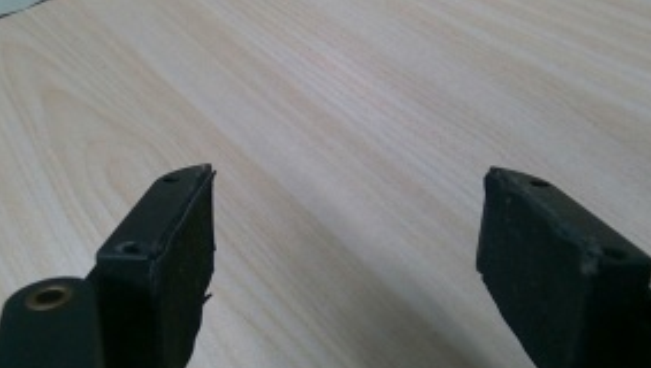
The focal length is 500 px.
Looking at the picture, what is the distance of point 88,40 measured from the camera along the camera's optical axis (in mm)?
202

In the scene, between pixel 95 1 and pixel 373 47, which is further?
pixel 95 1

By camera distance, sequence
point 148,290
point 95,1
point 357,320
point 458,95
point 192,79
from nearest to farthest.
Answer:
point 148,290 < point 357,320 < point 458,95 < point 192,79 < point 95,1

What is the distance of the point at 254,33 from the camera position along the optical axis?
185 millimetres

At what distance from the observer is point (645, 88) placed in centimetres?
14.6

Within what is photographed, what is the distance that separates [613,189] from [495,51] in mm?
55

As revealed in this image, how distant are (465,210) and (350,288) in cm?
3.8

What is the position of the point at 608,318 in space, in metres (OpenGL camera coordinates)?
(0.038, -0.018, -0.070)

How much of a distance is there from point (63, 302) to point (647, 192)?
138 millimetres

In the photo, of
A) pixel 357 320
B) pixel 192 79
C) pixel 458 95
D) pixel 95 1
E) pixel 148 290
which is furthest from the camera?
pixel 95 1

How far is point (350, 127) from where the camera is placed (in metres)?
0.159

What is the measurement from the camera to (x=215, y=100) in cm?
17.5

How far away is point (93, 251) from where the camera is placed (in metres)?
0.159

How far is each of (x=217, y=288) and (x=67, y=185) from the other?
0.072m

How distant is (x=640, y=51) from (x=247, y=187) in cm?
12.5

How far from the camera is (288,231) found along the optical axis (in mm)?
149

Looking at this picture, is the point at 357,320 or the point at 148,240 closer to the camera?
the point at 148,240

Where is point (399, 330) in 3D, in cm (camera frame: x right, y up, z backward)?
(1.9, -3.7, -13.1)

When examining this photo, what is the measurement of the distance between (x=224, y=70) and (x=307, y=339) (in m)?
0.100

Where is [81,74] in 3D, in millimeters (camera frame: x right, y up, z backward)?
(-98, 44, -194)

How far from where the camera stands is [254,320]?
139mm

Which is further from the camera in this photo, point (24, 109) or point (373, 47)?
point (24, 109)

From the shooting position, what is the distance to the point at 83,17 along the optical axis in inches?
8.19
